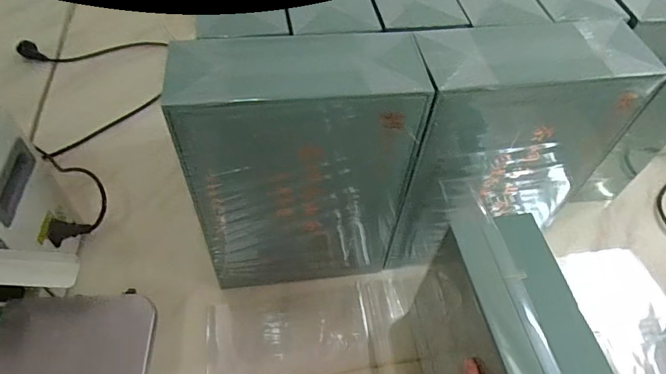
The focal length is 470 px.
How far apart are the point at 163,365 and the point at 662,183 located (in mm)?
855

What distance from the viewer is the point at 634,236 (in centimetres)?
76.0

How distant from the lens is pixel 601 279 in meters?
0.712

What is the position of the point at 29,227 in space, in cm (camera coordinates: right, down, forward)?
(-36.4, 4.9, 56.2)

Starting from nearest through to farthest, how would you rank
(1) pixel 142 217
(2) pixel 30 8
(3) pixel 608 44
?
(3) pixel 608 44 → (1) pixel 142 217 → (2) pixel 30 8

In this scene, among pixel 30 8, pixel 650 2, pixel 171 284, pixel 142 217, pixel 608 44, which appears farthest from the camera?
pixel 30 8

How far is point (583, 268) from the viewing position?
0.732 meters

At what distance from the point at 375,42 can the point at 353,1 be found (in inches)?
2.86

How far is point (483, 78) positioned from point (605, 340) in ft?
1.498

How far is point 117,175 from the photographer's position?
29.29 inches

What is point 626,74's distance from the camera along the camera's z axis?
450mm

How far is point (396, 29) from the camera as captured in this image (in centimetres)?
47.7

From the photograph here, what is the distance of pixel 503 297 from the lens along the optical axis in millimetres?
433

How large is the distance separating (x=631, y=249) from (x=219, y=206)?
64.0 cm

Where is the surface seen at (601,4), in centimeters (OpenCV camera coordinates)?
(30.0, -20.4, 52.2)

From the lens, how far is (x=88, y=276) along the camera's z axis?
1.989 ft

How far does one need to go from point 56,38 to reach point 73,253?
0.559 m

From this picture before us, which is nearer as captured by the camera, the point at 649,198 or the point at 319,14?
the point at 319,14

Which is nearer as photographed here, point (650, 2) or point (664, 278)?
point (650, 2)

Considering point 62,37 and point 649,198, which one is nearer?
point 649,198

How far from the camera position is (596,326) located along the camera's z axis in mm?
672

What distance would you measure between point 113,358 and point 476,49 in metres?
0.510

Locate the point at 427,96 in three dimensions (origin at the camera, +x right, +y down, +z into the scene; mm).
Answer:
(86, -82, 425)
